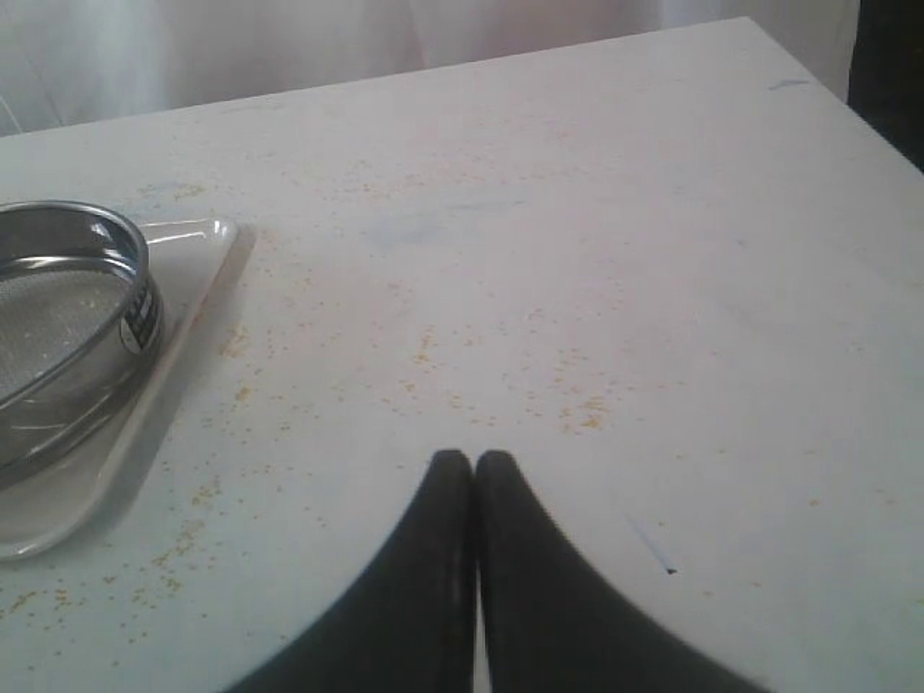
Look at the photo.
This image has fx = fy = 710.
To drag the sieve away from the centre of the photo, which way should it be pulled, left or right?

Left.

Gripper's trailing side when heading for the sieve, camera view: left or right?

Right.

